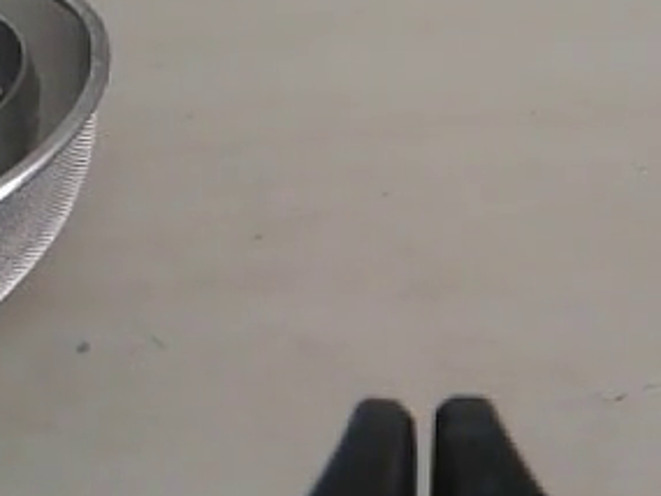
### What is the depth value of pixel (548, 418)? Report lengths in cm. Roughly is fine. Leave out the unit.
33

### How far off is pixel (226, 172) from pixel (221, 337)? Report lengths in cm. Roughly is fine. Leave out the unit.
9

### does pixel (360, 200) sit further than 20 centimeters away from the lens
yep

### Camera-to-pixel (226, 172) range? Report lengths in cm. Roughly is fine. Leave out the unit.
45

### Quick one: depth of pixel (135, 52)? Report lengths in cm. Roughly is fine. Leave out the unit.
54

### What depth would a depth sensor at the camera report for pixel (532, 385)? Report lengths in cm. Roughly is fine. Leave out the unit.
34

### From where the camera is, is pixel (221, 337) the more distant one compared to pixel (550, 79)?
nope

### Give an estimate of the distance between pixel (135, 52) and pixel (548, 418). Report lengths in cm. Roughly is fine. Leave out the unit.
30

